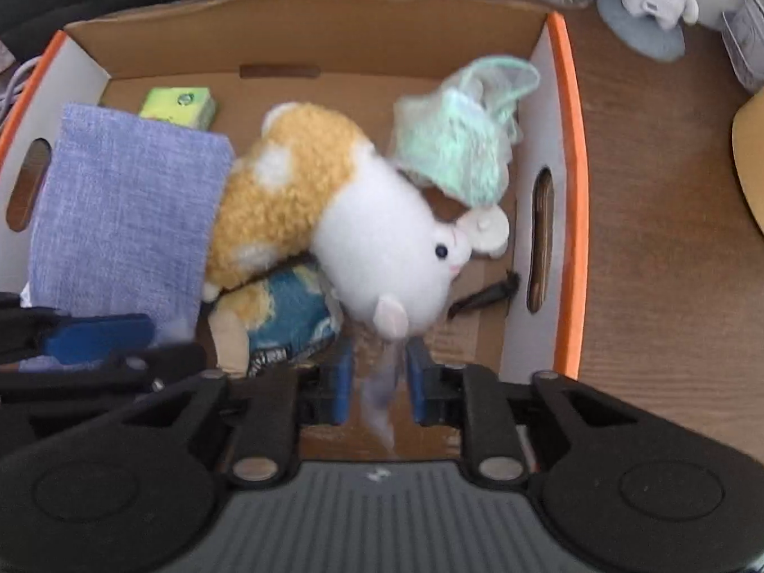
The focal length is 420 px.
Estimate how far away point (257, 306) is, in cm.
19.0
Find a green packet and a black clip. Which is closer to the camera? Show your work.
Green packet: at (182, 104), depth ≈ 23.2 cm
Black clip: at (486, 292), depth ≈ 20.0 cm
Depths: 20.0 < 23.2
Closer to the camera: black clip
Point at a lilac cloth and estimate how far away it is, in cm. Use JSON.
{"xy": [126, 208], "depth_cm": 17.0}
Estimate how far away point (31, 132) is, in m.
0.204
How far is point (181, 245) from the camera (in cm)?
17.3
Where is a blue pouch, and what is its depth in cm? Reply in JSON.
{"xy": [289, 309], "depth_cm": 18.9}
